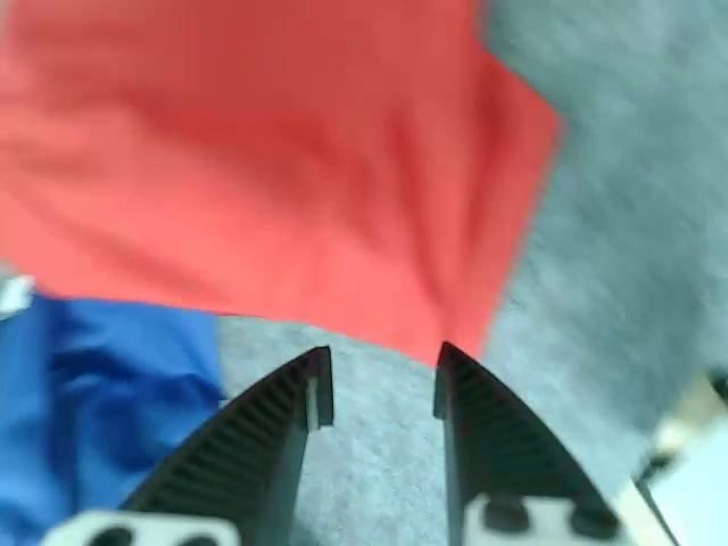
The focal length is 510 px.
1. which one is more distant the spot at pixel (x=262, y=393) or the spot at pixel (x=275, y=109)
the spot at pixel (x=275, y=109)
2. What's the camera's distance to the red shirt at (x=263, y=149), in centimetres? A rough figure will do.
18 centimeters
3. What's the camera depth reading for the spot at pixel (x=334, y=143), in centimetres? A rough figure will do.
19 centimeters
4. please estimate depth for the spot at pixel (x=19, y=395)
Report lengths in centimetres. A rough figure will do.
18 centimeters
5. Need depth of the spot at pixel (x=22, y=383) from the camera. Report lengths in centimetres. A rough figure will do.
18 centimeters
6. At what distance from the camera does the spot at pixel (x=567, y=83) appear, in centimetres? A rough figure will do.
18 centimeters
